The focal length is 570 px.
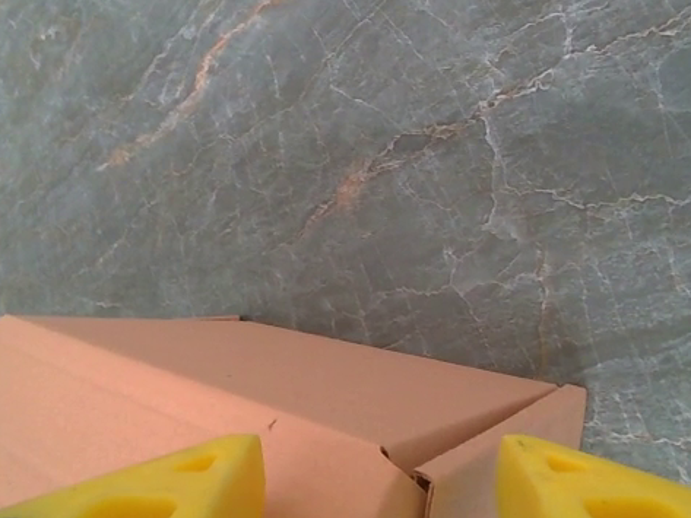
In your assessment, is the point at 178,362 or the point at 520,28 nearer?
the point at 178,362

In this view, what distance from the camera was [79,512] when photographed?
0.228 ft

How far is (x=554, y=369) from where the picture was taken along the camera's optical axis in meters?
0.178

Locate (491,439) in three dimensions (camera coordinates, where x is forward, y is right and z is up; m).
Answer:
(0.113, 0.029, -0.036)

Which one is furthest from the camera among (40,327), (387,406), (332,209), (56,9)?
(56,9)

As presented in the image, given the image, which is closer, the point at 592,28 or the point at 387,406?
the point at 387,406

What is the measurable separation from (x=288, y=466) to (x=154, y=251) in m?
0.228

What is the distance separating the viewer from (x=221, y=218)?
27.5 centimetres

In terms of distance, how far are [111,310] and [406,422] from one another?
10.20 inches

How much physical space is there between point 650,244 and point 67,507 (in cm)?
15.7

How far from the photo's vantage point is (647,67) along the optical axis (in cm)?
16.4

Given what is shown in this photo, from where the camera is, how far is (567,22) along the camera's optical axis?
179 mm

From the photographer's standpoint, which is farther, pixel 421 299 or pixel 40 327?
pixel 421 299

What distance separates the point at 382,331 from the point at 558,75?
0.361ft

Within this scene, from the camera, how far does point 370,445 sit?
0.095 metres

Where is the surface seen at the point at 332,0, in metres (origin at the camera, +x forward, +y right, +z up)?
(0.239, -0.005, 0.109)

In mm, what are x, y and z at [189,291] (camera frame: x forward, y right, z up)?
(287, -77, -16)

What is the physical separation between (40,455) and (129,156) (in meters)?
0.223

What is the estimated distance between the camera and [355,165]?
0.228 meters

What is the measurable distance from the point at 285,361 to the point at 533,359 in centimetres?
8.0

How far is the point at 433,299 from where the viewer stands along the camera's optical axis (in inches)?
8.06

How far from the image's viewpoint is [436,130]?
20.7 cm

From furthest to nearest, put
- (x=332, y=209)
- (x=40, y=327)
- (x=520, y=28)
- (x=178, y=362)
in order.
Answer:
(x=332, y=209), (x=520, y=28), (x=40, y=327), (x=178, y=362)
